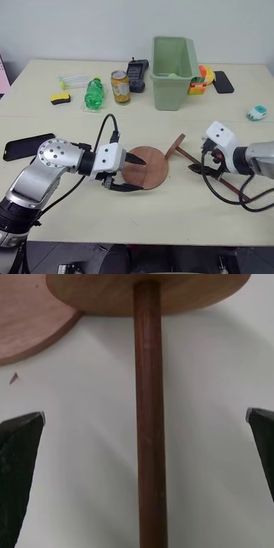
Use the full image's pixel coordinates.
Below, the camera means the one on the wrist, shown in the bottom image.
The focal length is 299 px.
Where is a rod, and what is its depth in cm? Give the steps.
Location: (150, 439)
Opposite edges: (137, 428), (164, 427)
Size in the image = √((164 − 137)² + (428 − 427)²) = 27 px
Physical size ≈ 1.1 cm
Distance from the camera = focal length × physical size / size in the image = 299 × 1.1 / 27 = 12.2 cm
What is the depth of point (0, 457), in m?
0.067
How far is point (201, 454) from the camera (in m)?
0.153
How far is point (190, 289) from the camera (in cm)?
13.8
